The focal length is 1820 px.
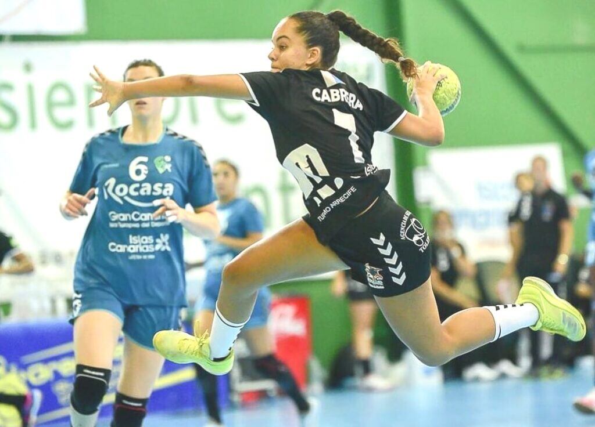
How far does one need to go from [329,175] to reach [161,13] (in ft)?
42.1

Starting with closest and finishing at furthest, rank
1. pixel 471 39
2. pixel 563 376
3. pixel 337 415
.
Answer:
pixel 337 415, pixel 563 376, pixel 471 39

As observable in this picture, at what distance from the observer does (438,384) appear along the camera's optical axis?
61.5 feet

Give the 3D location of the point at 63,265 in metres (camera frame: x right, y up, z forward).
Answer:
(-2.28, -0.51, 17.72)

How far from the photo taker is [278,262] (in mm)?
7099

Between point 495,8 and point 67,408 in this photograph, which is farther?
point 495,8

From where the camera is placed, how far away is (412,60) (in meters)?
7.60

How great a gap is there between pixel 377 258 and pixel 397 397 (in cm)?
1012

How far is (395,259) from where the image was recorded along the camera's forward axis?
706cm

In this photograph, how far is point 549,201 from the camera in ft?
60.4

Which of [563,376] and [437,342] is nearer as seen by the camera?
[437,342]

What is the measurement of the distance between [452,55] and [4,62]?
593 centimetres

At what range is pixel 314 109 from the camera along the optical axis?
23.0 ft

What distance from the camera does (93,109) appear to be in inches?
724

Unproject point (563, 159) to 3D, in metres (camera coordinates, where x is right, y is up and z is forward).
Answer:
(3.24, 0.65, 22.15)

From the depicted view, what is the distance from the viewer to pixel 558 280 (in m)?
18.0

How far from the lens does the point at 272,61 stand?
7.35 metres

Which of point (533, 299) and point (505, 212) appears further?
point (505, 212)

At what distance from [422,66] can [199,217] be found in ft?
4.57

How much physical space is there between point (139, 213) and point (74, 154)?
1007cm

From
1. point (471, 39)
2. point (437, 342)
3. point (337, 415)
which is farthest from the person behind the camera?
point (471, 39)

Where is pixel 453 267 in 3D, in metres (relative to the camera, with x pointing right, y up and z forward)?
(1.64, -0.57, 19.10)

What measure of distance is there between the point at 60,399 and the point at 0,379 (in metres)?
3.51
